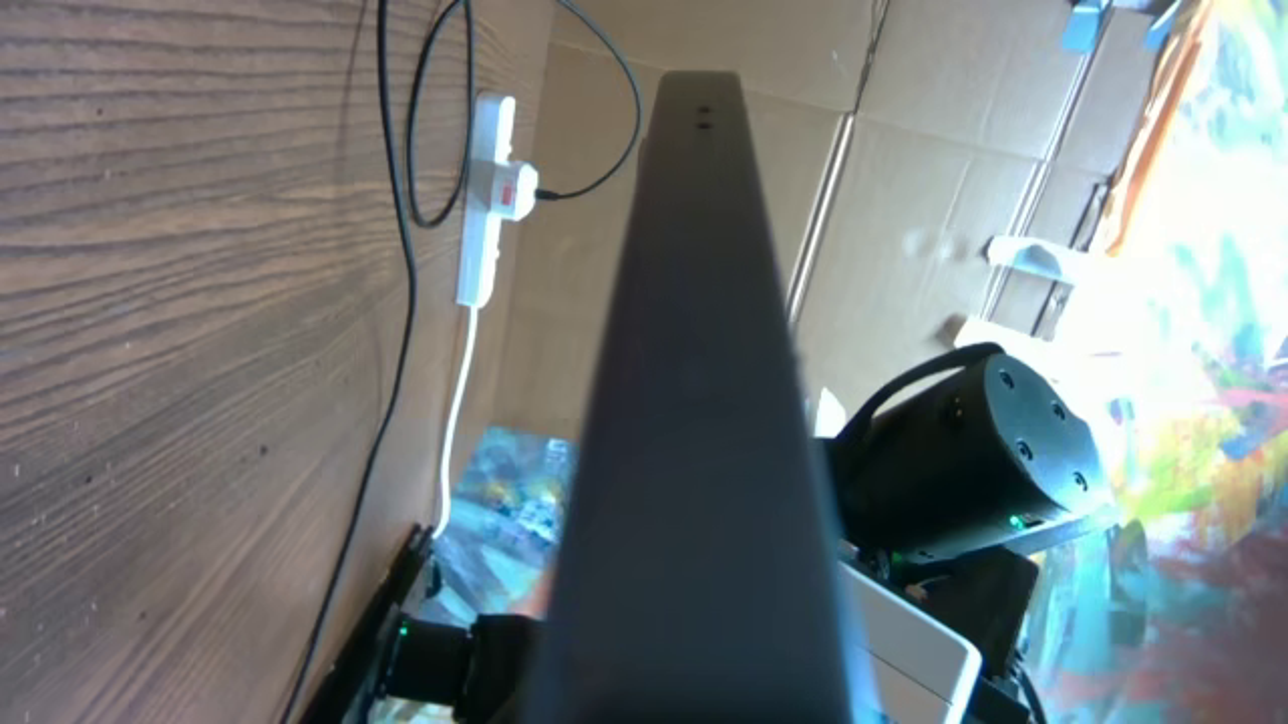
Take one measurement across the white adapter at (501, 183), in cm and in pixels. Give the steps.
Real size ≈ 19.5 cm
Edges: (492, 292), (509, 98)
Size in pixels = √((509 − 492)² + (292 − 98)²) = 195 px
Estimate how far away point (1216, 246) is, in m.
0.993
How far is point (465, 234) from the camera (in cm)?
63.3
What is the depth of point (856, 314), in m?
1.033
